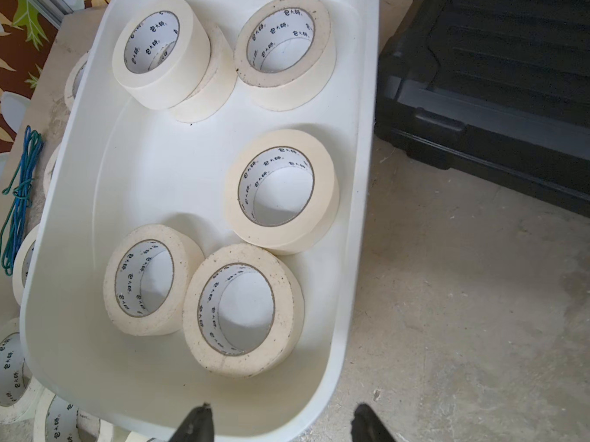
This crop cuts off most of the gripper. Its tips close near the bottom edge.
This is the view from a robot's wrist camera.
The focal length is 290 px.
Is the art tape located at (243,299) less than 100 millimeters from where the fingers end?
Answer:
no
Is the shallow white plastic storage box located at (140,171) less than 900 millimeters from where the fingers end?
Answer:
yes
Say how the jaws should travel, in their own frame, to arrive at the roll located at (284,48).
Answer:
right 5 millimeters, up 142 millimeters, forward 373 millimeters
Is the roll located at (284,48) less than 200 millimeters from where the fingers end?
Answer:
no
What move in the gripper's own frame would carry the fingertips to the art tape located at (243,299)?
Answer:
left 38 millimeters, down 90 millimeters, forward 198 millimeters
